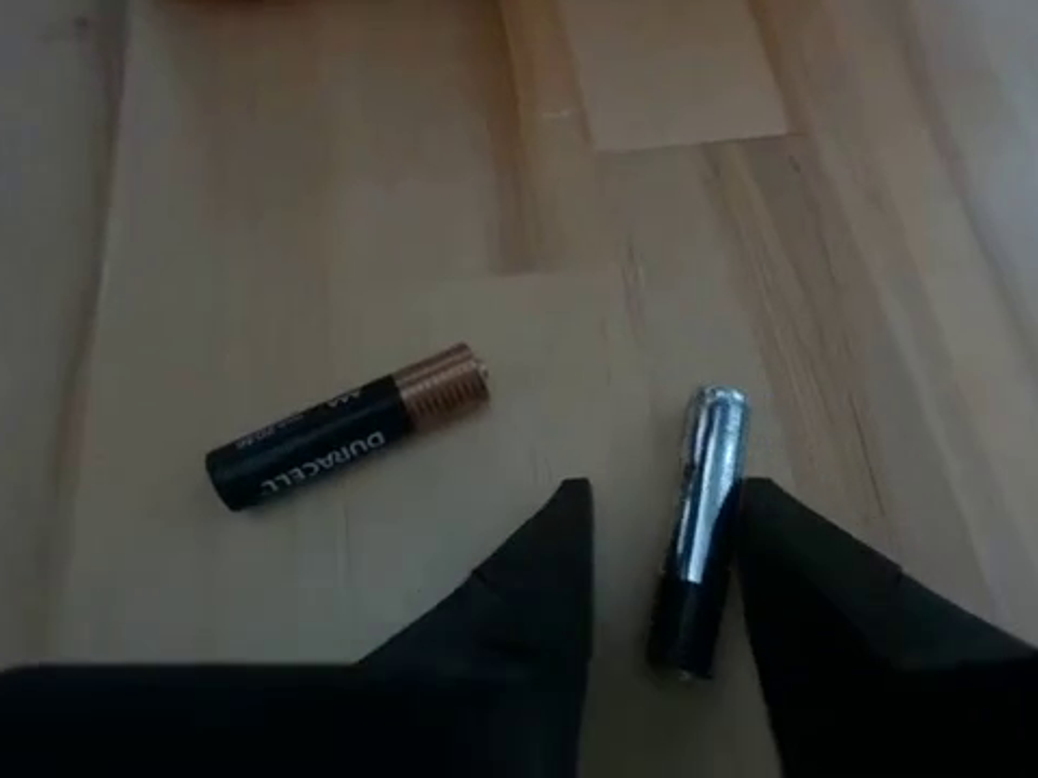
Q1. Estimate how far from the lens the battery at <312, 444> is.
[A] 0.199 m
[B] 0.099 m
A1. B

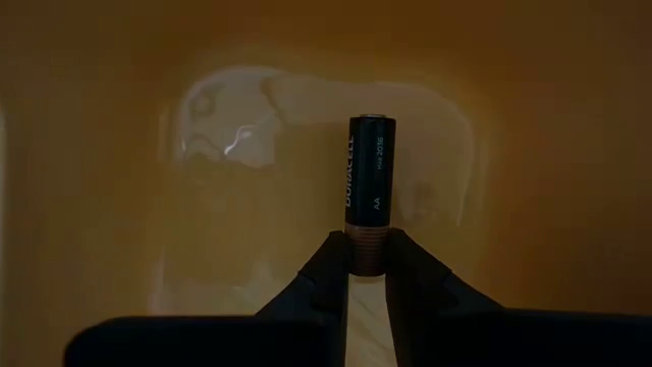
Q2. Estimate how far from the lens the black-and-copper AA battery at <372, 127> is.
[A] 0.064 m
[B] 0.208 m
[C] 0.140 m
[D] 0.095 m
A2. D

